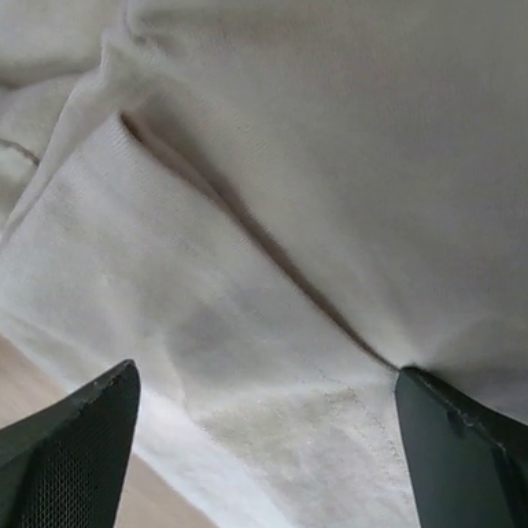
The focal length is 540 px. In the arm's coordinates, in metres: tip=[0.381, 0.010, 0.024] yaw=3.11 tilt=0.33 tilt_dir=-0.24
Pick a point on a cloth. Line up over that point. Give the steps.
Cloth: pixel (276, 192)
Where the gripper would land: (277, 368)
Gap right in the picture ≈ -0.003 m
Gap up in the picture ≈ 0.052 m
Picture right, in the arm's axes = (cos(yaw), sin(yaw)) = (cos(3.11), sin(3.11)) = (-1.000, 0.032)
Picture up, in the arm's axes = (-sin(yaw), cos(yaw)) = (-0.032, -1.000)
Move = gap right × picture right + gap up × picture up = -0.003 × (-1.000, 0.032) + 0.052 × (-0.032, -1.000) = (0.001, -0.052) m
New position = tip + move = (0.381, 0.010) + (0.001, -0.052) = (0.382, -0.042) m
Distance to move = √(0.001² + (-0.052)²) = 0.052 m
Lined up already (within 0.02 m)? 0.052 ≥ 0.02, so no
